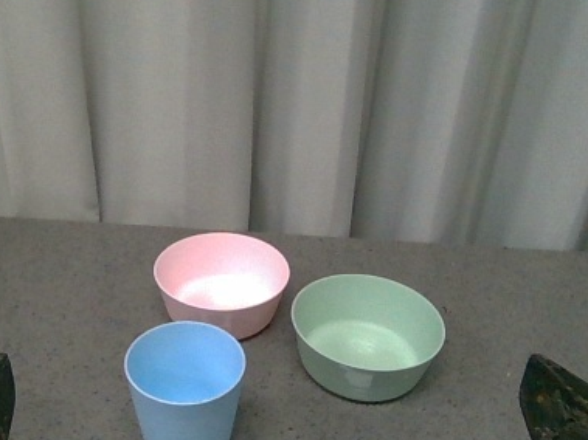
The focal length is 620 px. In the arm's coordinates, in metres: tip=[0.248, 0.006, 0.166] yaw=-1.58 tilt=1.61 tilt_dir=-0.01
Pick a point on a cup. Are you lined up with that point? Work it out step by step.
Cup: at (183, 367)
Going straight down, the gripper lands: below the picture
Error right in the picture: about -0.029 m
Error up in the picture: about 0.263 m
Picture right, in the arm's axes = (cos(yaw), sin(yaw)) = (cos(-1.58), sin(-1.58)) = (-0.009, -1.000)
Picture up, in the arm's axes = (-sin(yaw), cos(yaw)) = (1.000, -0.009)
Move = error right * picture right + error up * picture up = -0.029 * (-0.009, -1.000) + 0.263 * (1.000, -0.009) = (0.263, 0.027) m
New position = tip + move = (0.248, 0.006) + (0.263, 0.027) = (0.511, 0.033) m
Distance to move = sqrt(0.263^2 + 0.027^2) = 0.264 m
Lined up (within 0.02 m)? 0.264 >= 0.02, so no
